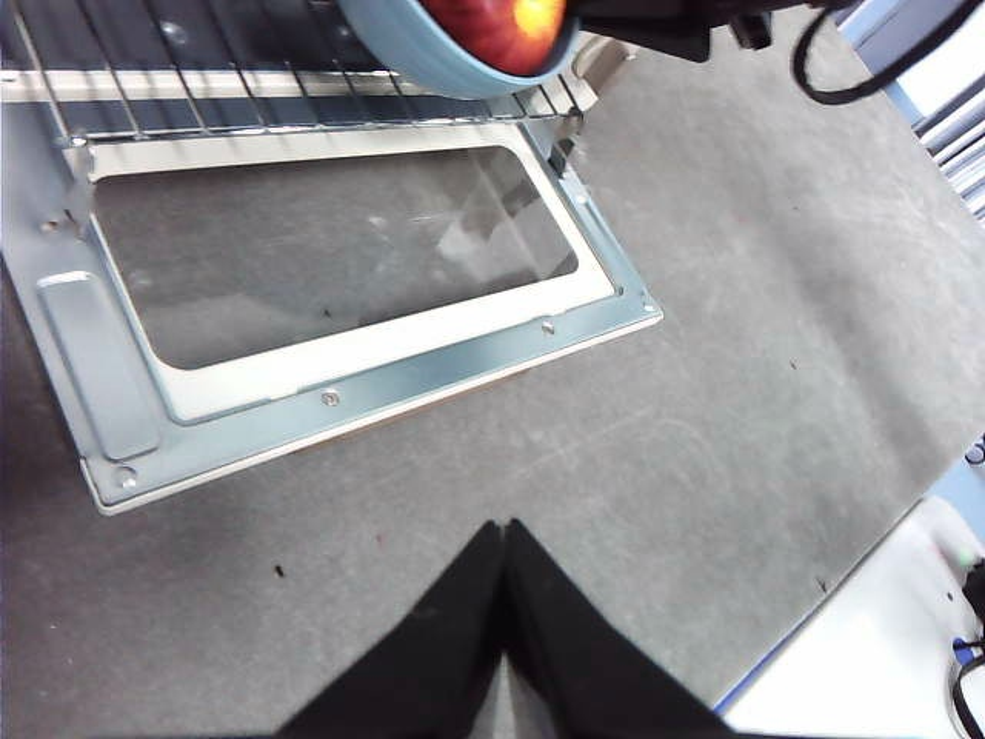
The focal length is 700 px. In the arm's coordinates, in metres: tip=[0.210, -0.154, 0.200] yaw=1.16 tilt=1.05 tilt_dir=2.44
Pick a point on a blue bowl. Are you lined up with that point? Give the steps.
Blue bowl: pixel (402, 34)
Where the gripper would land if lowered straight down: (285, 716)
Offset right in the image ≈ -0.023 m (as if seen from straight overhead; perspective puts the point's pixel right of the landing spot)
Offset up in the image ≈ 0.225 m
Image right, in the arm's axes = (cos(yaw), sin(yaw)) = (cos(1.16), sin(1.16)) = (0.399, 0.917)
Image up, in the arm's axes = (-sin(yaw), cos(yaw)) = (-0.917, 0.399)
Move = offset right × image right + offset up × image up = -0.023 × (0.399, 0.917) + 0.225 × (-0.917, 0.399) = (-0.216, 0.069) m
New position = tip + move = (0.210, -0.154) + (-0.216, 0.069) = (-0.006, -0.085) m
Length of the move = √((-0.216)² + 0.069²) = 0.227 m
Lined up (within 0.02 m)? 0.227 ≥ 0.02, so no
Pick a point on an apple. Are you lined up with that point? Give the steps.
Apple: pixel (511, 34)
Where the gripper would land if lowered straight down: (285, 716)
Offset right in the image ≈ 0.022 m
Offset up in the image ≈ 0.245 m
Image right, in the arm's axes = (cos(yaw), sin(yaw)) = (cos(1.16), sin(1.16)) = (0.399, 0.917)
Image up, in the arm's axes = (-sin(yaw), cos(yaw)) = (-0.917, 0.399)
Move = offset right × image right + offset up × image up = 0.022 × (0.399, 0.917) + 0.245 × (-0.917, 0.399) = (-0.216, 0.118) m
New position = tip + move = (0.210, -0.154) + (-0.216, 0.118) = (-0.006, -0.036) m
Length of the move = √((-0.216)² + 0.118²) = 0.246 m
Lined up (within 0.02 m)? 0.246 ≥ 0.02, so no
